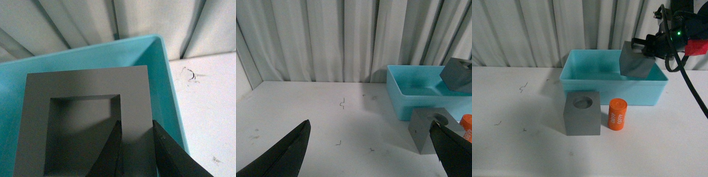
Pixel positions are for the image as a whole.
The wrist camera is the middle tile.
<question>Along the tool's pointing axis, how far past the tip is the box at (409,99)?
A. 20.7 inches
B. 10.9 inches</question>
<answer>B</answer>
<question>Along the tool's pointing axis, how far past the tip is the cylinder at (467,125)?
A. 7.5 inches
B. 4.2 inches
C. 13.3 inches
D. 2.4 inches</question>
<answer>A</answer>
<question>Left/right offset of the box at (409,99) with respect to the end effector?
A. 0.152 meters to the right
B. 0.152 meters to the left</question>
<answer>A</answer>
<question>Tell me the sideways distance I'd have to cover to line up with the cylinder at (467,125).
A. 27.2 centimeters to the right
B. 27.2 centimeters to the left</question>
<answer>A</answer>
